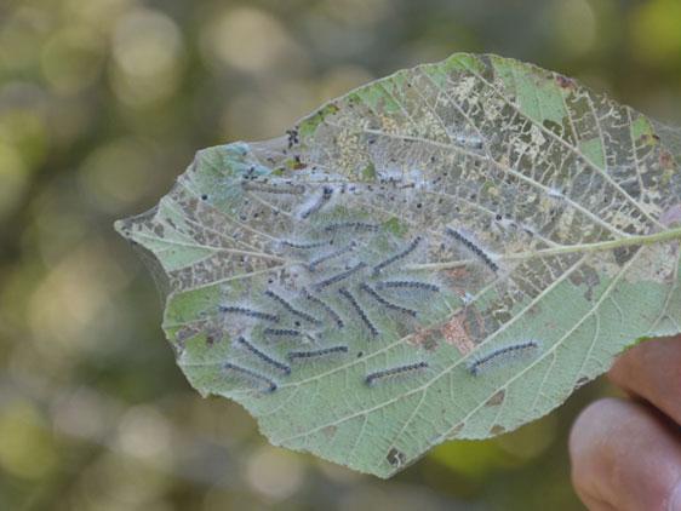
### From the image, estimate how long the caterpillar @ (499, 354) really is.
1. 2.5 inches
2. 0.6 inches
3. 1.2 inches
2

### How far into the scene is the caterpillar @ (499, 354), counting from the camera?
1. 5.6 inches
2. 11.5 inches
2

